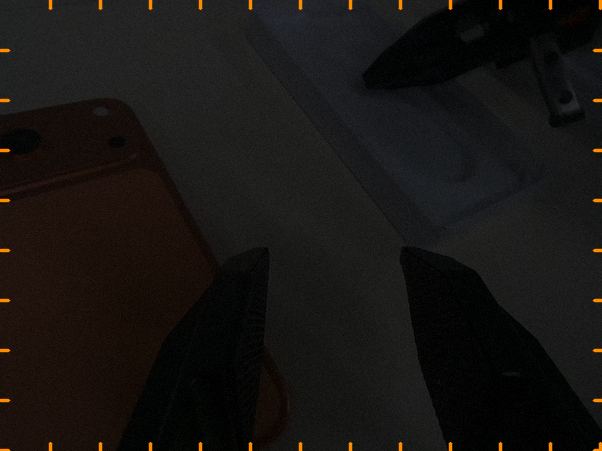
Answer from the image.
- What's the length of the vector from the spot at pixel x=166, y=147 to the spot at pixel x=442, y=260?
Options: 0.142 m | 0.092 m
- 0.142 m
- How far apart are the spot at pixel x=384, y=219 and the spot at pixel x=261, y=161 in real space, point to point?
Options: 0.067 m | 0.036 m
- 0.067 m
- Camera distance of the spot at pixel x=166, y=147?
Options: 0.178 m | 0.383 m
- 0.178 m
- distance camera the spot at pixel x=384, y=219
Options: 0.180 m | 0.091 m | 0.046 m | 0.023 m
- 0.180 m
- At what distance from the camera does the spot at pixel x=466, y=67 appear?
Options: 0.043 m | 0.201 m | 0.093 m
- 0.201 m
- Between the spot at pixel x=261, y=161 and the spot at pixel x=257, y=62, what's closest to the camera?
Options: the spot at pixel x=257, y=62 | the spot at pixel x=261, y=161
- the spot at pixel x=261, y=161
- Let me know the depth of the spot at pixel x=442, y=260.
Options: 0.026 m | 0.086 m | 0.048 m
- 0.086 m
